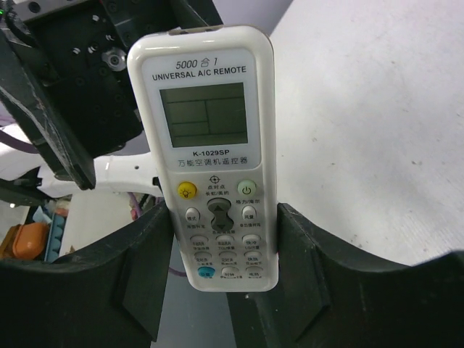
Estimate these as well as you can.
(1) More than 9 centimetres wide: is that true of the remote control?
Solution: no
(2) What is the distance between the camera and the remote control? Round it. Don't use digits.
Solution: nine centimetres
